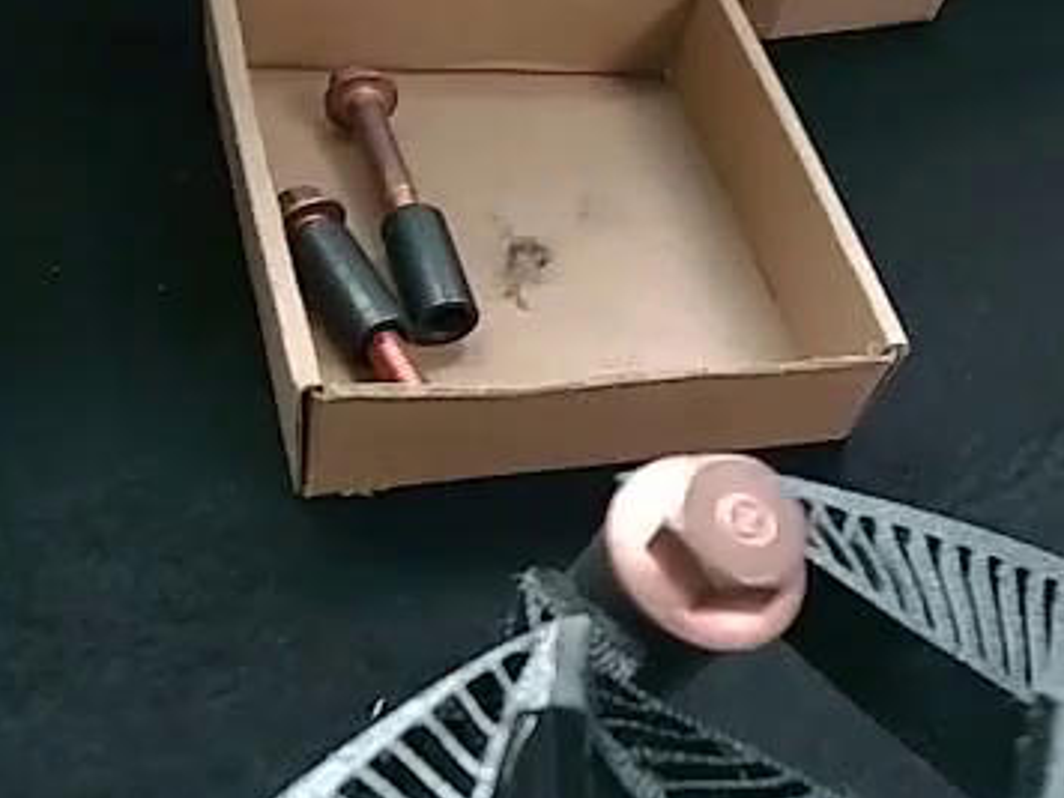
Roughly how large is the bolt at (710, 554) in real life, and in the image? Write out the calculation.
True size ≈ 1.9 cm
Opposite edges: (605, 554), (805, 554)
Apparent size = 805 - 605 = 200 px
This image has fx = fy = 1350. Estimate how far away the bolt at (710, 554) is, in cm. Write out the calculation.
Distance = focal length · true size / apparent size = 1350 · 1.9 / 200 = 12.8 cm
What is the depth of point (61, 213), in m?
0.354
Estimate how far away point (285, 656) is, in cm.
30.1
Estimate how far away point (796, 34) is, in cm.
50.9
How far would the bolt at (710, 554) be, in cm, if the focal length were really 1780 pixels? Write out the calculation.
Distance = focal length · true size / apparent size = 1780 · 1.9 / 200 = 16.9 cm
